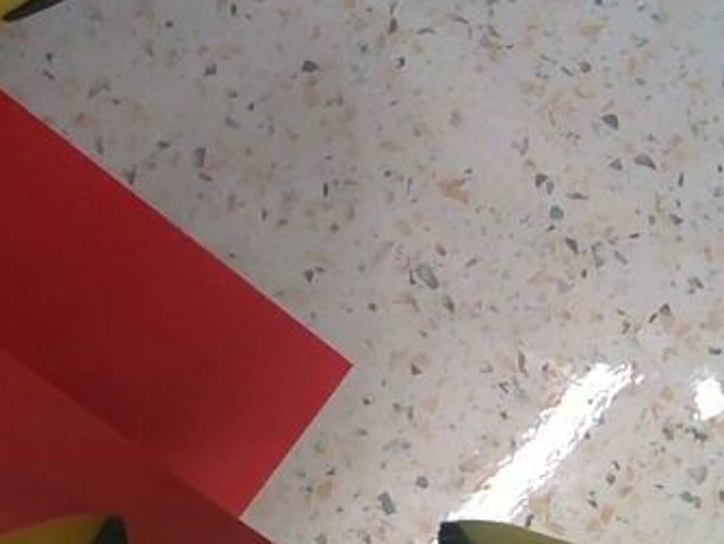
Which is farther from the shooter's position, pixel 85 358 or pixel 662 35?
pixel 662 35

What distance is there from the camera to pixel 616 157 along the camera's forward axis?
0.17 m

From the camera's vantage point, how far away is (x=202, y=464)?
14.7 centimetres

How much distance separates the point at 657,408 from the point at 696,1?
0.08 m

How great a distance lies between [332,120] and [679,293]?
74mm

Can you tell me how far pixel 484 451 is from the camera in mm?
158

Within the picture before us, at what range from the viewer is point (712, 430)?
16.8 cm

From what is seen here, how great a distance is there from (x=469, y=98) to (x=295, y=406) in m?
0.07

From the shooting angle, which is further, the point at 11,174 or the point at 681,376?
the point at 681,376

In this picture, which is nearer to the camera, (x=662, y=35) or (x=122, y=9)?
(x=122, y=9)

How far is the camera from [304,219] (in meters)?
0.15

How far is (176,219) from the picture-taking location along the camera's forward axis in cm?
14.7

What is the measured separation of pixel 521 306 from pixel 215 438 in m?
0.06

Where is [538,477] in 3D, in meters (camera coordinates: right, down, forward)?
(0.032, 0.038, 0.160)

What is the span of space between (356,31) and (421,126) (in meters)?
0.02

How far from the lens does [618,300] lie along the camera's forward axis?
164mm

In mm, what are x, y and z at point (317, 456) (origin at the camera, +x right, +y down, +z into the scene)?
(-8, 33, 151)

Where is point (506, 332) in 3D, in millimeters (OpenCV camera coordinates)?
(26, 11, 159)

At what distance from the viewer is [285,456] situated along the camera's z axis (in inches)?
5.90

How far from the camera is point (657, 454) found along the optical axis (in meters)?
0.17
